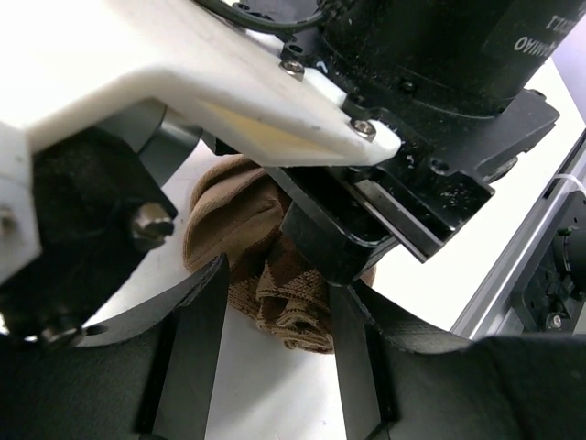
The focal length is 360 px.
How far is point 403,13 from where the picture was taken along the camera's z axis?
70 mm

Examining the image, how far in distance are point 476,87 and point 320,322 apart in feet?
0.33

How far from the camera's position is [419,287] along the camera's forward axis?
241mm

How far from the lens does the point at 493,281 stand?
0.28m

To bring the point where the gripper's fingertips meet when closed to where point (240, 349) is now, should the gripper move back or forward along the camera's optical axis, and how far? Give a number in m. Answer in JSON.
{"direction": "forward", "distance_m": 0.020}

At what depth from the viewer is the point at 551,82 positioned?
452 mm

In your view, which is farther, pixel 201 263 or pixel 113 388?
pixel 201 263

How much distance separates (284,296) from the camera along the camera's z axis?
149mm

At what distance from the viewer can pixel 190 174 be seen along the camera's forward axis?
0.18m

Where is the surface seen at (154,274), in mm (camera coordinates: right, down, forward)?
(-60, 23, 157)

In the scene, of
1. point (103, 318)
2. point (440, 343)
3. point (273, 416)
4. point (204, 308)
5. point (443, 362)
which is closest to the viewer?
point (443, 362)

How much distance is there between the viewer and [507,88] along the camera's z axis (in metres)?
0.08

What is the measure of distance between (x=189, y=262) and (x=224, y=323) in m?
0.03

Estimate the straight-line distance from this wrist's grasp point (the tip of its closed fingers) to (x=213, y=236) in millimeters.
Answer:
33

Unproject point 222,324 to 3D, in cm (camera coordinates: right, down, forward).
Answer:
(-2.6, 3.9, 13.6)

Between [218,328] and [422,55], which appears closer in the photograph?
[422,55]

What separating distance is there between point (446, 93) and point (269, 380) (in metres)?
0.15

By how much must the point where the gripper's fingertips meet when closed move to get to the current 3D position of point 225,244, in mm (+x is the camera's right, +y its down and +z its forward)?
(-24, -8, 13)

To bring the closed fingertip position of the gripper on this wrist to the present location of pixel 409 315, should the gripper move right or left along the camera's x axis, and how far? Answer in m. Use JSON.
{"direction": "right", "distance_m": 0.035}

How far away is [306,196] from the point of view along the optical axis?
7.1cm

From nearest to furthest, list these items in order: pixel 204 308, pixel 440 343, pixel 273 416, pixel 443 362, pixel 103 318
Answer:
pixel 443 362 < pixel 440 343 < pixel 204 308 < pixel 103 318 < pixel 273 416

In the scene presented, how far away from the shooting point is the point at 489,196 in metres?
0.06

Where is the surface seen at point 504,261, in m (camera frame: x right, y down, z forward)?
(0.180, 0.033, 0.300)

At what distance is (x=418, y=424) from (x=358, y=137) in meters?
0.05

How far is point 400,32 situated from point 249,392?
0.16m

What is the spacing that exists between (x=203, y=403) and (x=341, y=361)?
45mm

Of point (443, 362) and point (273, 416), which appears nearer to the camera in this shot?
point (443, 362)
